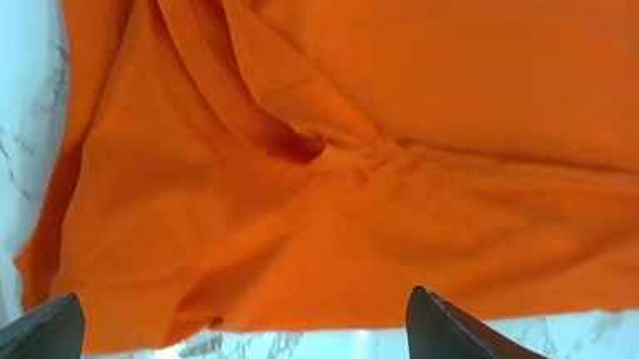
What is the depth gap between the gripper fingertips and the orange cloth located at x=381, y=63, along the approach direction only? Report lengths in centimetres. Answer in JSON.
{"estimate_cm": 23.5}

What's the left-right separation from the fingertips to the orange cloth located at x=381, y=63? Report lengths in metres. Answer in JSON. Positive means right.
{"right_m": 0.079}

